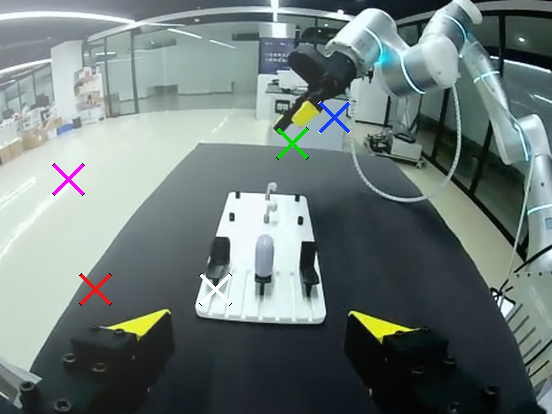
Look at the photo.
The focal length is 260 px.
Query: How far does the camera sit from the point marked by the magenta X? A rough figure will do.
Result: Around 2.2 metres.
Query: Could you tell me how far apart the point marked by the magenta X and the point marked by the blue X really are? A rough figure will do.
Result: Around 3.1 metres.
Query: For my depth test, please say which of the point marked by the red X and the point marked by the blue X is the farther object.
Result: The point marked by the blue X.
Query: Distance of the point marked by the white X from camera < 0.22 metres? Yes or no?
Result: No.
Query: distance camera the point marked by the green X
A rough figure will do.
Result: Around 2.7 metres.
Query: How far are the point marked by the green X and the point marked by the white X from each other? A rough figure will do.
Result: Around 2.5 metres.
